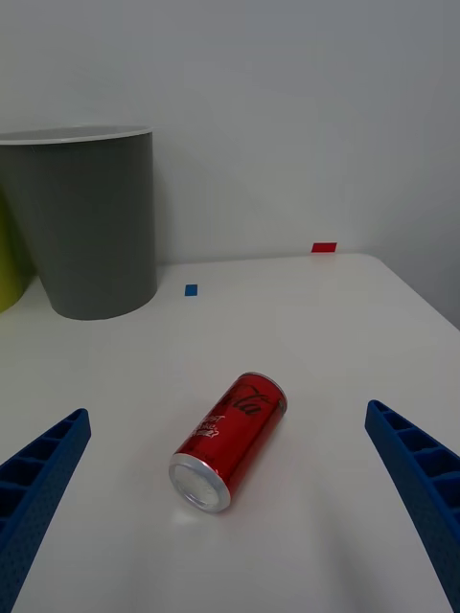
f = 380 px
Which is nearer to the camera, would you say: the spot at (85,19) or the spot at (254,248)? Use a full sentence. In the comparison between the spot at (85,19) and the spot at (254,248), the closer to the camera is the spot at (85,19).
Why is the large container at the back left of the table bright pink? The large container at the back left is not pink but dark grey, with a lighter rim.
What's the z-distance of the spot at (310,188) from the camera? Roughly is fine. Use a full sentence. The z-distance from the camera to the spot at (310,188) is 63 centimeters.
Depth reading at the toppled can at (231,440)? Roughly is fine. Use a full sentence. The z-distance from the camera to the toppled can at (231,440) is 27 centimeters.
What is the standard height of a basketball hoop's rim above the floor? The rim of a standard basketball hoop is 10 feet, or approximately 3.05 metres, above the floor.
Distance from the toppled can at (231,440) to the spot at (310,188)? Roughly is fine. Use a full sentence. The real-world distance between the spot at (310,188) and the toppled can at (231,440) is approximately 48 centimeters.
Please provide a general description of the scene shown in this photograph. A red drink can lies on its side on a white table, between the two blue fingers of a gripper. A dark grey container stands at the back left, with part of a yellow-green object beside it. Small blue and red patches are visible towards the back, in front of a plain pale wall.
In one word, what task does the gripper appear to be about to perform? Grasping
